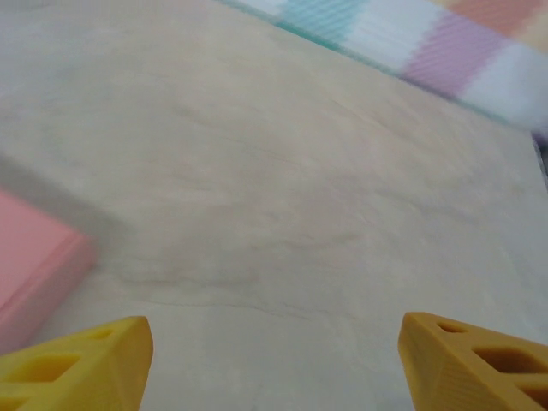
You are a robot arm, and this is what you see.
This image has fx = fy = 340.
Prompt: Which one is closer to the lens, the surface at [323, 232] or the pink block at pixel [34, 266], in this image?
Response: pink block at pixel [34, 266]

Prompt: Estimate the camera's range to the surface at [213, 39]. Answer in centimetres. A rough figure will do. Just the number.
Response: 36

Prompt: In this picture, how far from the camera is the surface at [448, 274], in centimetres? A rough figure will do. Just the number.
Response: 29

Prompt: The surface at [246, 358] closer than the surface at [518, 209]?
Response: yep

